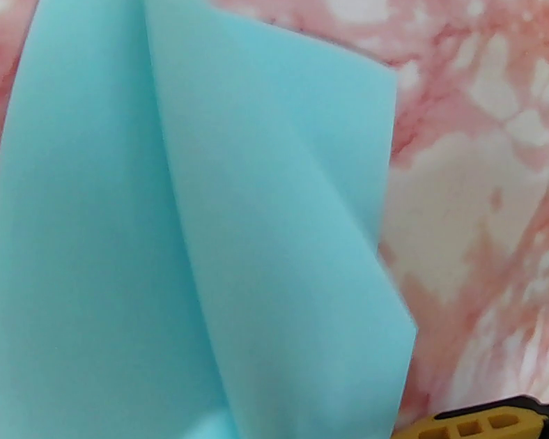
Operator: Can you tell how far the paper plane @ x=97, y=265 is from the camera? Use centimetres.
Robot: 9.1
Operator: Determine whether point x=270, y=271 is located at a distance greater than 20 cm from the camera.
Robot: no
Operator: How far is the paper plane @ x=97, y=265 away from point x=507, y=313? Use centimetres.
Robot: 16.4
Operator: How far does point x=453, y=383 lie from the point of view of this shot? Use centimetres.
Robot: 16.0
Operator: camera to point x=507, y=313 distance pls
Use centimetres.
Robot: 17.9
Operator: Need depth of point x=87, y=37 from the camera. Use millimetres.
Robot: 88
